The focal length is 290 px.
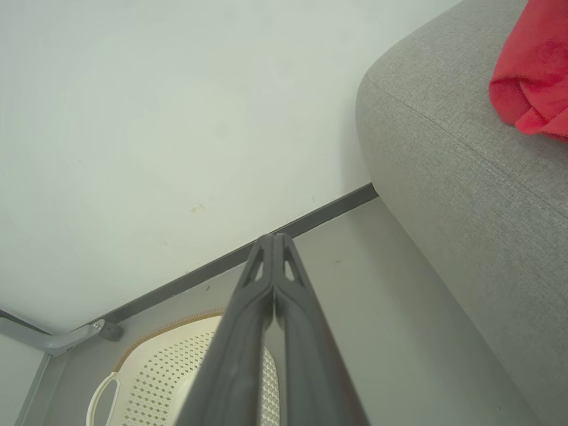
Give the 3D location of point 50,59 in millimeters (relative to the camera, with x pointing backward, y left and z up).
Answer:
(-482, 378, 249)

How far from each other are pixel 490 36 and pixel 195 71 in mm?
428

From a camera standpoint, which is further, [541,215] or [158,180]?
[158,180]

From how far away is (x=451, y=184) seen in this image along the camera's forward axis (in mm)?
268

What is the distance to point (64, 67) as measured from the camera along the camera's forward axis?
49.1cm

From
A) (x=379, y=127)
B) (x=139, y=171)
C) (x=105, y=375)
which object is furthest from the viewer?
(x=105, y=375)

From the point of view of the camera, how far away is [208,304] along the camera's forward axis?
30.16 inches

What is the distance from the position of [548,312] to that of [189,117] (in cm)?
57.6

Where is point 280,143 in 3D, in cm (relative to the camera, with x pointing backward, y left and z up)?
(-61.8, 0.7, 14.2)

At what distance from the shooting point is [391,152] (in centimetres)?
38.1

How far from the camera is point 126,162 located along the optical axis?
0.60 m

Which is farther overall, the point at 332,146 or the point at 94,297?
the point at 94,297

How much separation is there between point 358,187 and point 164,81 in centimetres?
46.2

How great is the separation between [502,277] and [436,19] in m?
0.38

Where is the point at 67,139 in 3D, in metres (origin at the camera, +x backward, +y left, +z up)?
(-0.562, 0.410, 0.139)

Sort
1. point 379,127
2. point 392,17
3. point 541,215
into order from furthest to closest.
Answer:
1. point 392,17
2. point 379,127
3. point 541,215

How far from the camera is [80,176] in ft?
2.00

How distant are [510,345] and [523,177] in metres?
0.15

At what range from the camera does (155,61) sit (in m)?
0.50

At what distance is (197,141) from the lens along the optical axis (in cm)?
59.4

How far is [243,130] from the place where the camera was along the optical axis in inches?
23.34

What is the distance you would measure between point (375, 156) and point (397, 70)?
126mm

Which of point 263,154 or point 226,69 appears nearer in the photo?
point 226,69
